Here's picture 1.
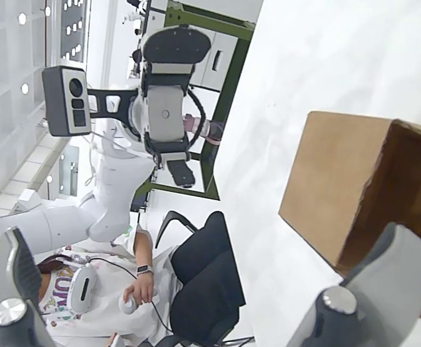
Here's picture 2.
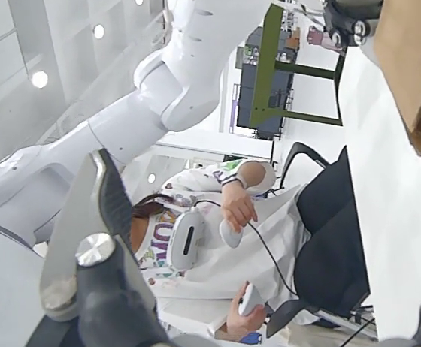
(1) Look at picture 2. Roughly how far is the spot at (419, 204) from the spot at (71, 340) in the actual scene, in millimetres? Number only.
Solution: 284
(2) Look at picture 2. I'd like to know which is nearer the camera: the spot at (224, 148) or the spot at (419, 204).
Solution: spot at (419, 204)
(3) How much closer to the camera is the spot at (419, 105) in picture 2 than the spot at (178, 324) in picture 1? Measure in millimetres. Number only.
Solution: 766
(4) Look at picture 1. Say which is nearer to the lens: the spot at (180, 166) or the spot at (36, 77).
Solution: spot at (180, 166)
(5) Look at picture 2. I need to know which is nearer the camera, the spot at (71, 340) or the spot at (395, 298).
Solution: spot at (71, 340)
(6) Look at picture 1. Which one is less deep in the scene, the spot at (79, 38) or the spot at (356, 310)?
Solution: spot at (356, 310)
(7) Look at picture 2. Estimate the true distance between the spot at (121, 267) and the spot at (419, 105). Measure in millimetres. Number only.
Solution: 116
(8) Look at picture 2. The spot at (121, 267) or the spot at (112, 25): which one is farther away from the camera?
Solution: spot at (112, 25)
